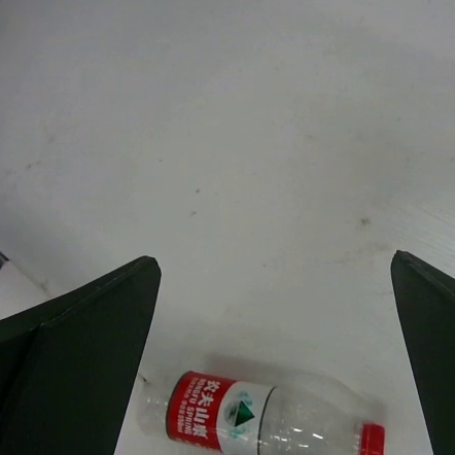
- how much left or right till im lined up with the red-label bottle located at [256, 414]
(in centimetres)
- 2 centimetres to the left
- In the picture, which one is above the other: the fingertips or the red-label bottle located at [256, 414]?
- the fingertips
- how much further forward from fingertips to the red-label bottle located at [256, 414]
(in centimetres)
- 1 centimetre
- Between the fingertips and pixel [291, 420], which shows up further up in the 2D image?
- the fingertips
